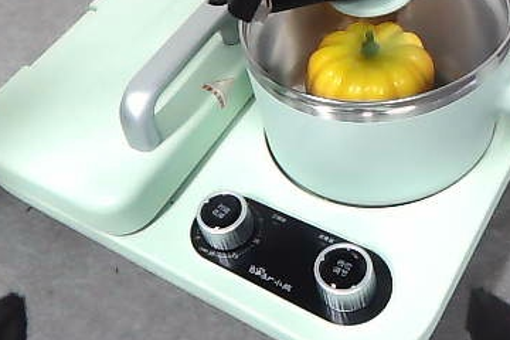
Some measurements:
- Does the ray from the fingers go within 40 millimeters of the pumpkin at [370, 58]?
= No
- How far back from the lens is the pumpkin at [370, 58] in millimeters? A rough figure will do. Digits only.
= 403
